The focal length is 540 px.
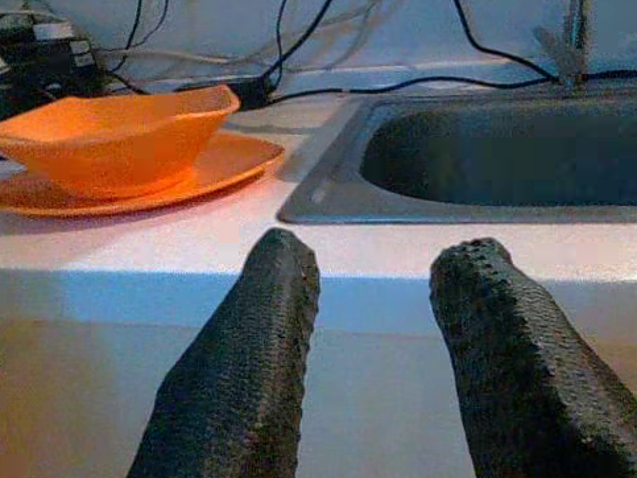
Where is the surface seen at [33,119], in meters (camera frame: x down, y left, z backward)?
(-0.098, 0.232, -0.438)

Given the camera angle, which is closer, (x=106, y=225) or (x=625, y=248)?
(x=625, y=248)

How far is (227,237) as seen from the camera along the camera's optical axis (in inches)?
12.25

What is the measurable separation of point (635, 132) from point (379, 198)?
1.287ft

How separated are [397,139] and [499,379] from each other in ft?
1.707

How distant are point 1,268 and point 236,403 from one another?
299 mm

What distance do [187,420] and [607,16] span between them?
714 millimetres

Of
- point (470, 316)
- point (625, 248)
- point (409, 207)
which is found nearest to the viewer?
point (470, 316)

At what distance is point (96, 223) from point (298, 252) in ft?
0.956

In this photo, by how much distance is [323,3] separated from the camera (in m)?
0.663

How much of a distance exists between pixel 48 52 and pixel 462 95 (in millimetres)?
539

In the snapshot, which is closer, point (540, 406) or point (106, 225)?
point (540, 406)

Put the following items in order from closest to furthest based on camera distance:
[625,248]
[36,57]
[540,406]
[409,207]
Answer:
[540,406] → [625,248] → [409,207] → [36,57]

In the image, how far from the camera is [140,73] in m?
0.779

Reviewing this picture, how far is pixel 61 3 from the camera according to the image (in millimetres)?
763

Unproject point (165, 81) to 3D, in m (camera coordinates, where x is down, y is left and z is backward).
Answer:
(-0.231, 0.222, -0.772)

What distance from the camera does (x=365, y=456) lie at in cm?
31.5

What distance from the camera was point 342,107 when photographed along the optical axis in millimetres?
631

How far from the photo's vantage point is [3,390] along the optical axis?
0.362 m

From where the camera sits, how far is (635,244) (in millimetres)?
249

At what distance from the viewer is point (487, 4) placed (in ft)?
2.029

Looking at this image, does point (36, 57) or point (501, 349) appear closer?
point (501, 349)

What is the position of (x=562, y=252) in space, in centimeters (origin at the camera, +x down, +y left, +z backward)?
(0.7, -11.9, -25.0)
